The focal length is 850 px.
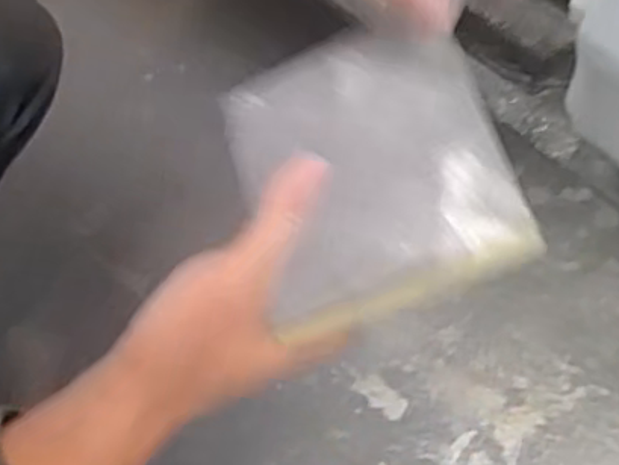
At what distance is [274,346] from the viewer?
0.31 m

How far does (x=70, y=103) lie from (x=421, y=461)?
1.622 feet

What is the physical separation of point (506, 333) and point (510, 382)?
4.5 cm

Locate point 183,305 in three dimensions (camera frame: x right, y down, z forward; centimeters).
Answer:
(-4.4, 2.5, 31.1)

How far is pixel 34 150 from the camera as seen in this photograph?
0.87 metres

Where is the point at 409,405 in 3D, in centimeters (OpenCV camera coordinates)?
(9.3, 15.7, 78.2)

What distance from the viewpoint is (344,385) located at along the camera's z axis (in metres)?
0.79

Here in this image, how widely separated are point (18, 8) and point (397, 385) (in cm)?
44.9

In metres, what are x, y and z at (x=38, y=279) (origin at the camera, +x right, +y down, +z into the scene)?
(-0.252, 0.043, 0.839)

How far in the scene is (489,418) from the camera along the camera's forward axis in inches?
30.46

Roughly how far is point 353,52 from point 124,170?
22.55 inches

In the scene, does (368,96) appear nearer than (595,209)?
Yes

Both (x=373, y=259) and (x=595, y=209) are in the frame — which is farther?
(x=595, y=209)

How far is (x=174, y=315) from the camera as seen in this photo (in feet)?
1.02

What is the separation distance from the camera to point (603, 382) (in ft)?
2.56

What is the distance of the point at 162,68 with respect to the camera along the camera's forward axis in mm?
903

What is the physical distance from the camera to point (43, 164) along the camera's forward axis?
0.87 m

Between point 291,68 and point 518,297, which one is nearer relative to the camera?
point 291,68

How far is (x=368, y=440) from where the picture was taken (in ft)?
2.54

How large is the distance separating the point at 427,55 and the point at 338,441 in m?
0.51

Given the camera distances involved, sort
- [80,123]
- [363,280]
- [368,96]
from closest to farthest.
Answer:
[363,280]
[368,96]
[80,123]

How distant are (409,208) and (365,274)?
29 millimetres

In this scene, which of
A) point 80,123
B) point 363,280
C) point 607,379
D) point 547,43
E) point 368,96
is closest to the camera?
point 363,280
